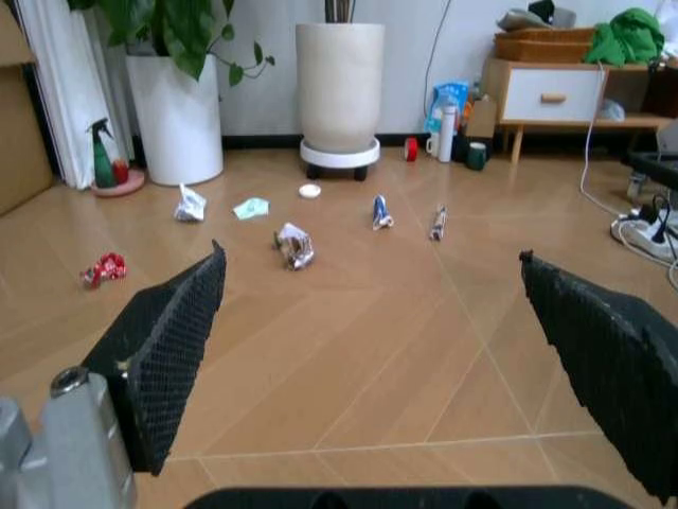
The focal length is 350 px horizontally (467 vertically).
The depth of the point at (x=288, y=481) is 0.6 m.
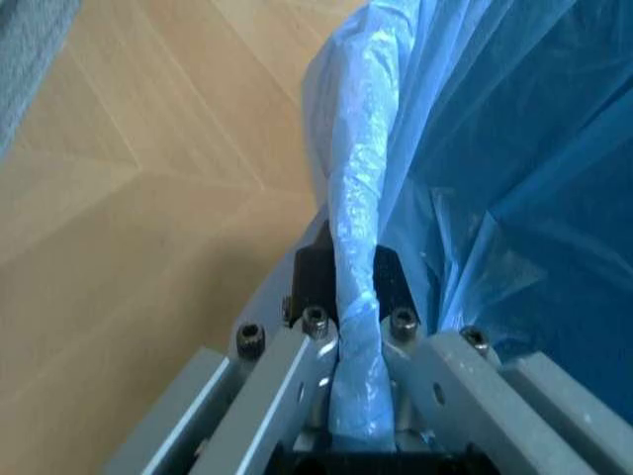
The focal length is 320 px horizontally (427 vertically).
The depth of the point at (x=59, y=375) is 0.4 m.
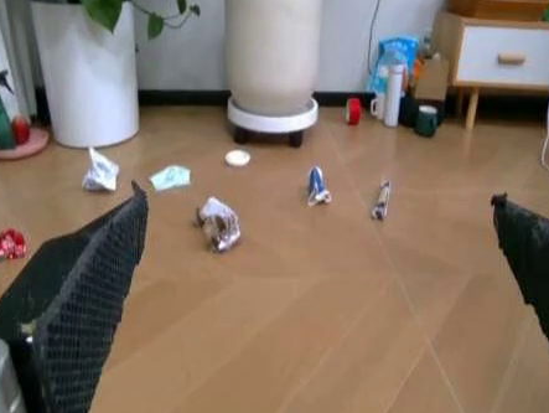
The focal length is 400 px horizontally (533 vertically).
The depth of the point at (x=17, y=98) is 1.6 m.
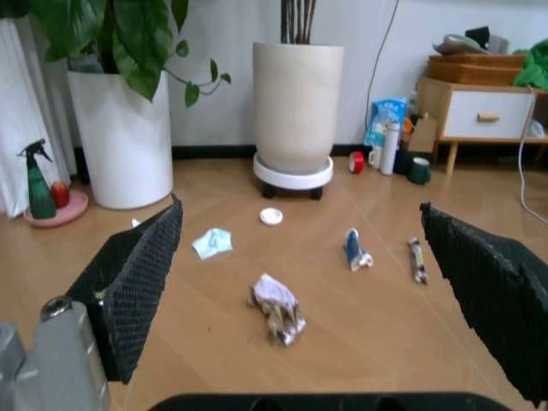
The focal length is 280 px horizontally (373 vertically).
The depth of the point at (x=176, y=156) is 1.6 m.
